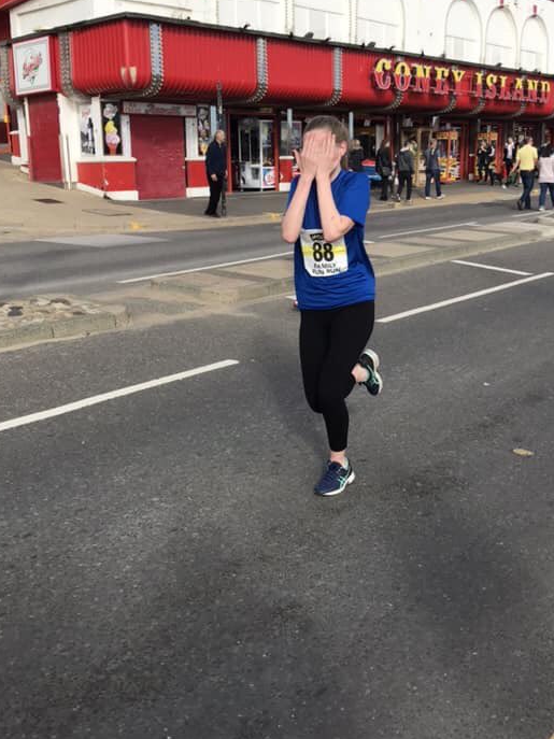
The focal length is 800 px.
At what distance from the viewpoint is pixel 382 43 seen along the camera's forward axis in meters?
31.0

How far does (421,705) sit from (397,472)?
6.44 ft

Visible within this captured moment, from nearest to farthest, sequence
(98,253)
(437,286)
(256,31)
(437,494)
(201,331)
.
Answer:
(437,494), (201,331), (437,286), (98,253), (256,31)

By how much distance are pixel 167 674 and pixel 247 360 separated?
4.15 meters

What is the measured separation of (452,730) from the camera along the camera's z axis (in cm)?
251

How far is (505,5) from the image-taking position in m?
37.4

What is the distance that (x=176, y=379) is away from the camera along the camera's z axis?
20.5ft

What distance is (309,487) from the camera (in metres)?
4.28

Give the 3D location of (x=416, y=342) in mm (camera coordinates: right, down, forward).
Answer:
(1303, -252, 7486)

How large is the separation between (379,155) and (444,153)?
1097cm

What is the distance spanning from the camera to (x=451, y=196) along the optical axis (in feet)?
95.5

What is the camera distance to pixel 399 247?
515 inches

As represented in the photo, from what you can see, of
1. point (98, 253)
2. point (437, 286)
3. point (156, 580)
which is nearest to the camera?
point (156, 580)

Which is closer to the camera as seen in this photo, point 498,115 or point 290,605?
point 290,605

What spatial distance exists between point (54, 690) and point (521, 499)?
2.52 m

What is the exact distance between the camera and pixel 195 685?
8.89 ft

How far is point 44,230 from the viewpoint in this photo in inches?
689

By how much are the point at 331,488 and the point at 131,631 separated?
1476mm

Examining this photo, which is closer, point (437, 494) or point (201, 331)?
point (437, 494)

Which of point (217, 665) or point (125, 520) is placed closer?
point (217, 665)

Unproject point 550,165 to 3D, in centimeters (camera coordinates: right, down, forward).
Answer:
(734, -549, 2147)

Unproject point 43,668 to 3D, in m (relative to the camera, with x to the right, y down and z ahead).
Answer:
(-0.80, 1.03, 2.79)

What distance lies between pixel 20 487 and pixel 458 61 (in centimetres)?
3296
